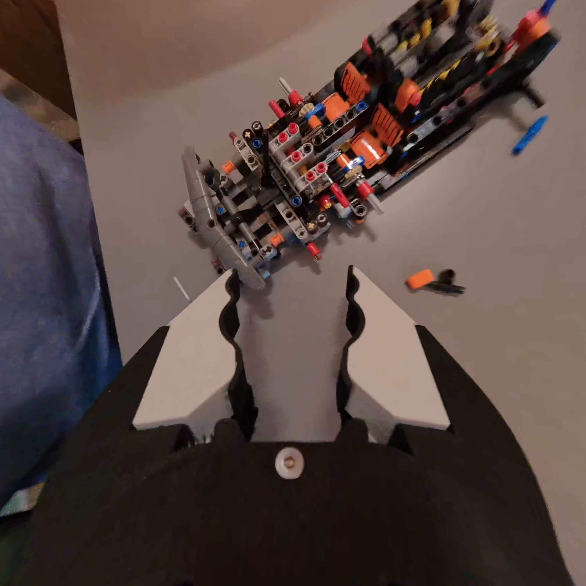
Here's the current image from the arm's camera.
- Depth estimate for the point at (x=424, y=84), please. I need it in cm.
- 14.8 centimetres.
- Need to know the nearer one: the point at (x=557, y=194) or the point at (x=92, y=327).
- The point at (x=557, y=194).
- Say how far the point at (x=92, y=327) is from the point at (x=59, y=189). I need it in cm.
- 12.3 centimetres.
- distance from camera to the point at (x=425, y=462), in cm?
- 5.3 centimetres.
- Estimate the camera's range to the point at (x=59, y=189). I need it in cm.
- 21.3 centimetres.
